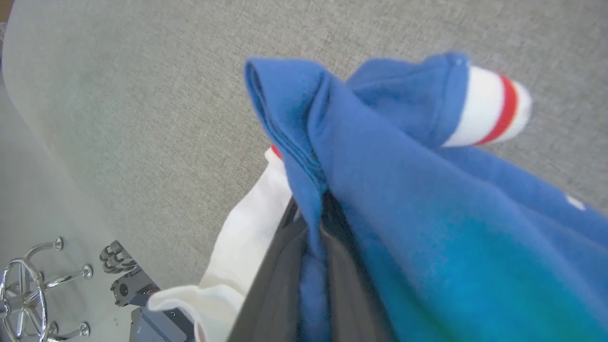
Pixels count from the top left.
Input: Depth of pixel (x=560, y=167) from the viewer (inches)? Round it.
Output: 3
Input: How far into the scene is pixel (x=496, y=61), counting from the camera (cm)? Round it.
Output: 9
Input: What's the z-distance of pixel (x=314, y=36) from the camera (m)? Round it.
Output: 0.11
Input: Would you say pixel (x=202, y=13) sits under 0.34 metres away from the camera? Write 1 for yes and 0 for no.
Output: 1
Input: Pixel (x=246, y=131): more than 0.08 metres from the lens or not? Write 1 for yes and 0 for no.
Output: 1
